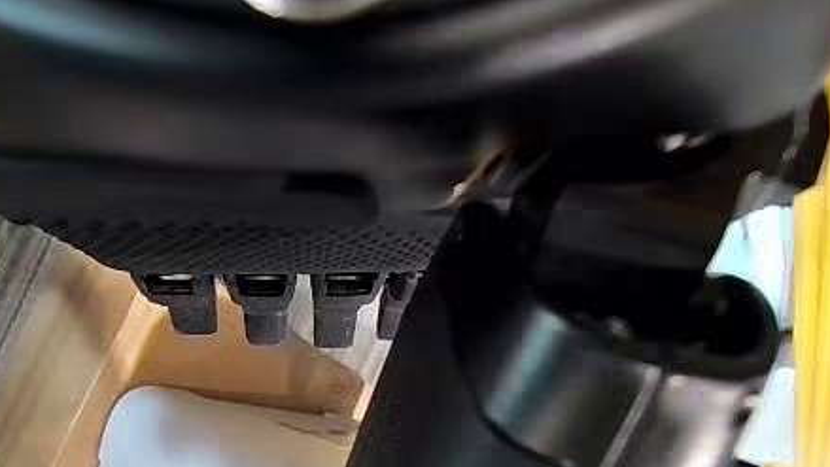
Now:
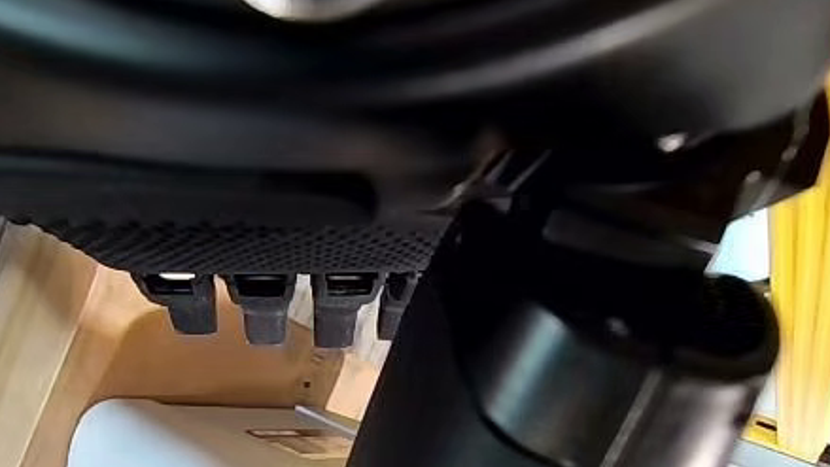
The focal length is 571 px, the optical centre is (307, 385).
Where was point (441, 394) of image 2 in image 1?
on the gripper
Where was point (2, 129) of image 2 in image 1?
on the gripper
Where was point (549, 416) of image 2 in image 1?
on the gripper
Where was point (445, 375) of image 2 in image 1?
on the gripper
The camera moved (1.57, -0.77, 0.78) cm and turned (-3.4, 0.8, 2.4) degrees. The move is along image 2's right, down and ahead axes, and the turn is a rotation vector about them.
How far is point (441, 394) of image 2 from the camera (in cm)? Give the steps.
Match in image 1: it moves with the camera, so can't triangulate
Estimated depth ≈ 6.2 cm
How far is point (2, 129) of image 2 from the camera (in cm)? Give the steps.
Match in image 1: it moves with the camera, so can't triangulate
Estimated depth ≈ 5.5 cm
